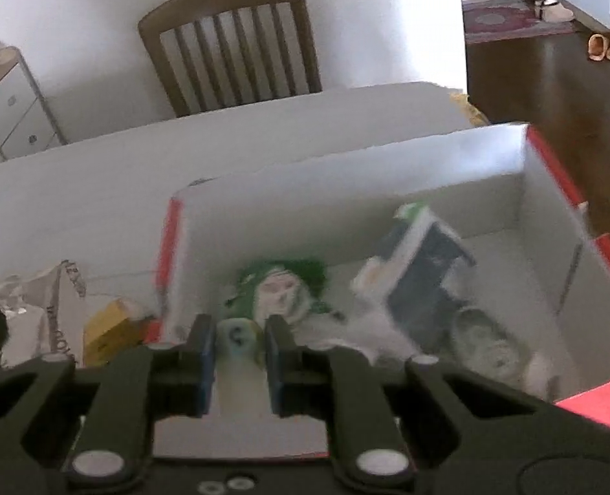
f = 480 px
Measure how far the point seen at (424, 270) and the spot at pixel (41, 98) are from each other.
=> 133.3 cm
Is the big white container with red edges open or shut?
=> It is open at the top, with its contents showing.
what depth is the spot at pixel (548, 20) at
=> 216.4 cm
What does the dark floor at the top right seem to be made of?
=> Dark polished wood
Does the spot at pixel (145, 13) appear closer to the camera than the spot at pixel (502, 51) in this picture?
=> Yep
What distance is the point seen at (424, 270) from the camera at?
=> 33.1 cm
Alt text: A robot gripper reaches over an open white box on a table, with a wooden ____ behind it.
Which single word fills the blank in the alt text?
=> Chair
